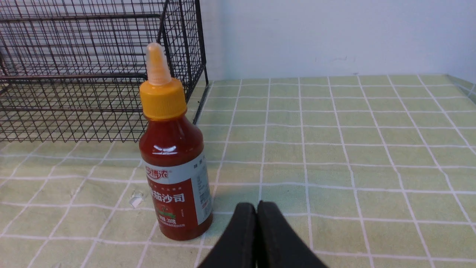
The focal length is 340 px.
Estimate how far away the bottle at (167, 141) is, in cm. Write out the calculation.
True size ~ 5.0 cm
Endpoints: (140, 148), (201, 133)
Apparent size = sqrt((201 - 140)**2 + (148 - 133)**2) = 63 px
Distance from the camera = focal length * true size / apparent size = 340 * 5.0 / 63 = 27.0 cm
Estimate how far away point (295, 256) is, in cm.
8.0
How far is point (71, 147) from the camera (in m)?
0.449
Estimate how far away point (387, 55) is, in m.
0.567
